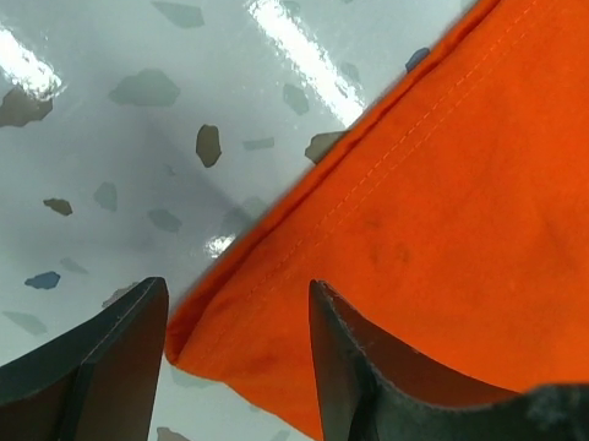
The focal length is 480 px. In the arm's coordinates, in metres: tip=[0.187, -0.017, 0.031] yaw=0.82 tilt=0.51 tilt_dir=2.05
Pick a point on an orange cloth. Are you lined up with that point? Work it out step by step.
Orange cloth: at (473, 216)
Spot straight below the gripper: (226, 257)
Gap right in the image: about 0.094 m
Gap up in the image: about 0.010 m
Image right, in the arm's axes = (cos(yaw), sin(yaw)) = (cos(0.82), sin(0.82)) = (0.682, 0.731)
Image up, in the arm's axes = (-sin(yaw), cos(yaw)) = (-0.731, 0.682)
Move = gap right * image right + gap up * image up = 0.094 * (0.682, 0.731) + 0.010 * (-0.731, 0.682) = (0.057, 0.076) m
Goal = tip + move = (0.187, -0.017) + (0.057, 0.076) = (0.244, 0.059) m
Length of the move = sqrt(0.057^2 + 0.076^2) = 0.095 m
Lined up (within 0.02 m)? 0.095 >= 0.02, so no
